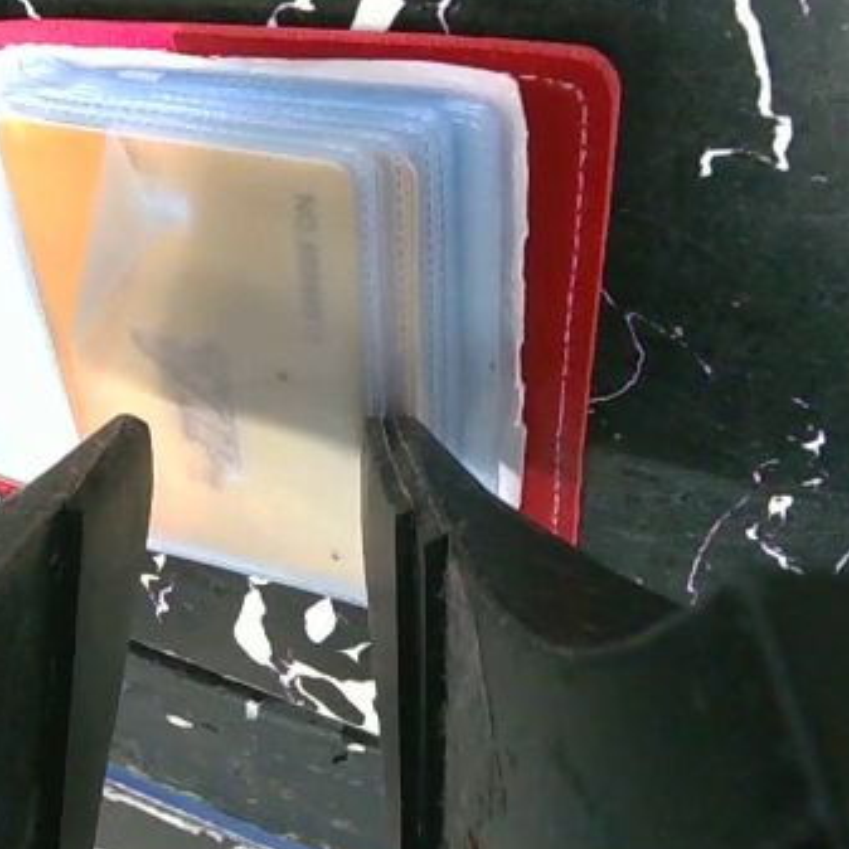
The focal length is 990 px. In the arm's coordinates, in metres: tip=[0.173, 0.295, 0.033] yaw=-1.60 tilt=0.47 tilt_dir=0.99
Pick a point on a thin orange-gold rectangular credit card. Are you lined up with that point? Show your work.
Thin orange-gold rectangular credit card: pixel (235, 316)
Where the gripper would land: (270, 410)
Error right in the picture ≈ -0.005 m
Error up in the picture ≈ 0.017 m
Picture right, in the arm's axes = (cos(yaw), sin(yaw)) = (cos(-1.60), sin(-1.60)) = (-0.029, -1.000)
Picture up, in the arm's axes = (-sin(yaw), cos(yaw)) = (1.000, -0.029)
Move = error right × picture right + error up × picture up = -0.005 × (-0.029, -1.000) + 0.017 × (1.000, -0.029) = (0.017, 0.005) m
Target = tip + move = (0.173, 0.295) + (0.017, 0.005) = (0.190, 0.300) m
Distance to move = √(0.017² + 0.005²) = 0.018 m
Lined up (within 0.02 m)? 0.018 < 0.02, so yes
